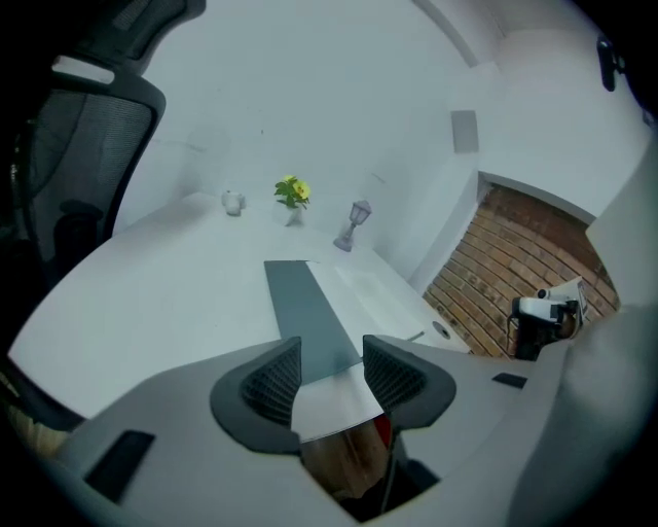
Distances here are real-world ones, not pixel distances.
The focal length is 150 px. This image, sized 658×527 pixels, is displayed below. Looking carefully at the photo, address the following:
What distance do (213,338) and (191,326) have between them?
0.027 meters

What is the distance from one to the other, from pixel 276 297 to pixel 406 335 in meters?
0.243

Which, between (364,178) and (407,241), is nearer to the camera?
(364,178)

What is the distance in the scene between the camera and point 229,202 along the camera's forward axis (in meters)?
0.372

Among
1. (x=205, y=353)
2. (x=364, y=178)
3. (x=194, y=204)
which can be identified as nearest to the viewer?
(x=205, y=353)

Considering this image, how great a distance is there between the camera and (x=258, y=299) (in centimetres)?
20.1

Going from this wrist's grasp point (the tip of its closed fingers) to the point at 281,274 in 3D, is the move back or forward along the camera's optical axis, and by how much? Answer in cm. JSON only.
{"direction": "forward", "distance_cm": 14.3}

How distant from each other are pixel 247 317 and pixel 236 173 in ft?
1.618

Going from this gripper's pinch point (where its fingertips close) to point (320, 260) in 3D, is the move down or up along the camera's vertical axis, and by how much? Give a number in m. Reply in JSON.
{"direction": "up", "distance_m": 0.055}

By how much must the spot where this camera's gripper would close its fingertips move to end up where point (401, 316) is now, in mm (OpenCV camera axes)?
(147, 65, 198)

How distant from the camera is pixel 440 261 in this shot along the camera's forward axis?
78.5 centimetres

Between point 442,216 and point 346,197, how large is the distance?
0.497 meters

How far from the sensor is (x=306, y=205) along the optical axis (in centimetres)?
56.7

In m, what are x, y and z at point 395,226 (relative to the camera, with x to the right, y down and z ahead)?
(0.337, -0.179, 0.753)

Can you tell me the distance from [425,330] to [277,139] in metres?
0.696

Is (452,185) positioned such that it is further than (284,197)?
Yes

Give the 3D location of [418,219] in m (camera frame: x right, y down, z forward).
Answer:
(0.487, -0.229, 0.766)

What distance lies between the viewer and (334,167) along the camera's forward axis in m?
0.523

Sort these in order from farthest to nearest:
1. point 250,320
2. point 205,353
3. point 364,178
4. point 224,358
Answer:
point 364,178
point 250,320
point 205,353
point 224,358

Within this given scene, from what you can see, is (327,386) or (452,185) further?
(452,185)

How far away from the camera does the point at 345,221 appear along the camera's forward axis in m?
0.655

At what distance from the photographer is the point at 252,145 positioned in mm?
403

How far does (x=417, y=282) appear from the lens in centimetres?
81.5

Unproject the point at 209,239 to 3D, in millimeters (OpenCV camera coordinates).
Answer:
(-229, -43, 251)

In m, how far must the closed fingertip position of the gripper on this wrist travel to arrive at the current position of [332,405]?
0.094

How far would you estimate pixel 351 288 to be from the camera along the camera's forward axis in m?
0.313

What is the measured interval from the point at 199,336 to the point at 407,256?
879 mm
